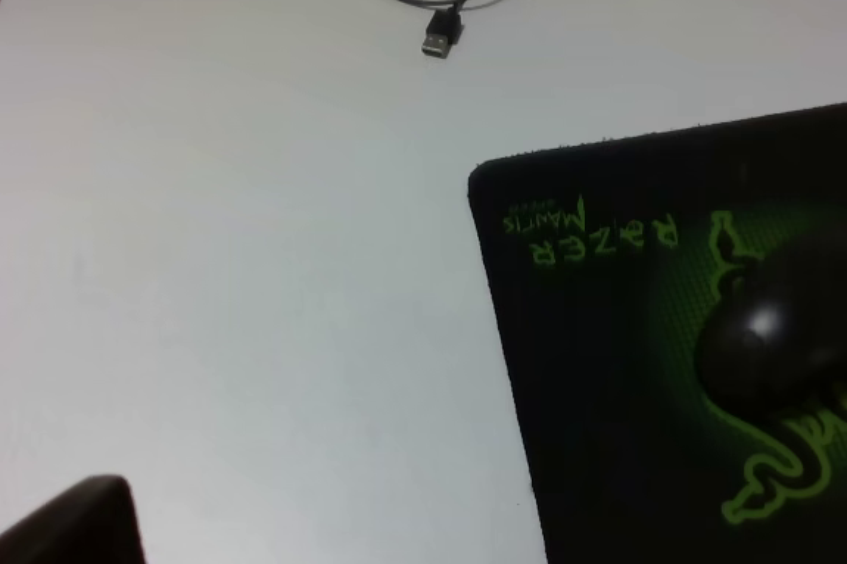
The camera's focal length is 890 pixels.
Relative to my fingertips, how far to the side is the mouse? Right 14.1 centimeters.
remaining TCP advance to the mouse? 23.1 centimeters.
